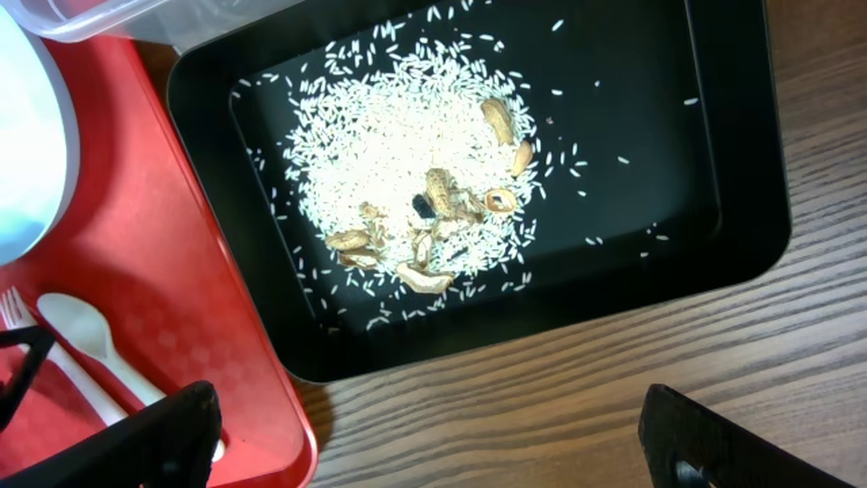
To center on the black tray located at (669, 52), the arm must translate right.
Seen from the hand camera, aiming at the black tray located at (669, 52) calls for a shift up.
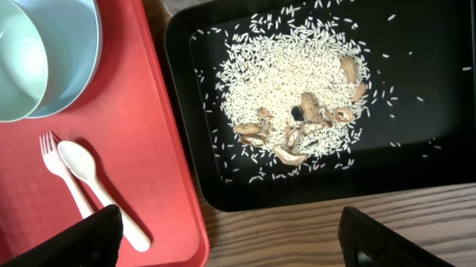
To center on the black tray located at (429, 31), the arm must translate right.
Seen from the hand camera, aiming at the black tray located at (429, 31) calls for a shift up.
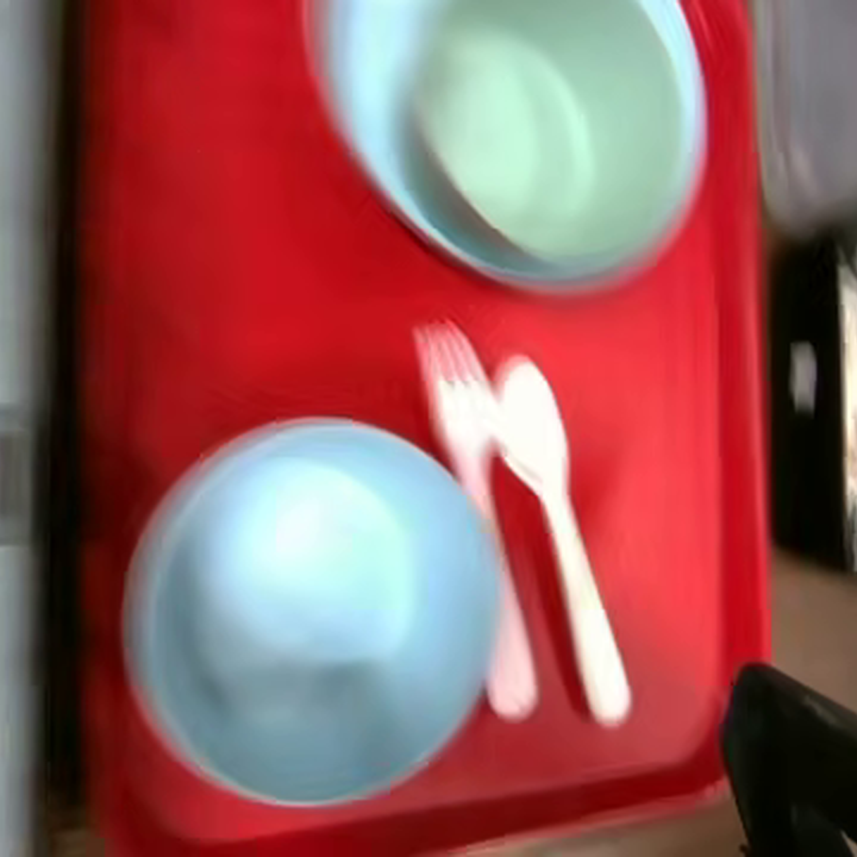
To center on the red tray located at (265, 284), the arm must translate left.
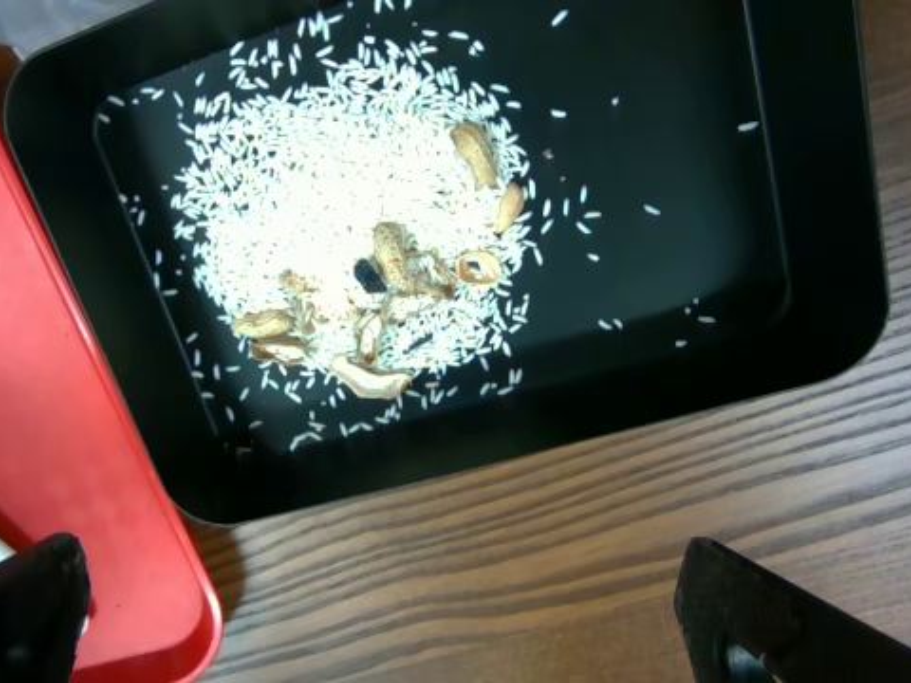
To center on the black tray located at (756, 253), the arm must translate right.
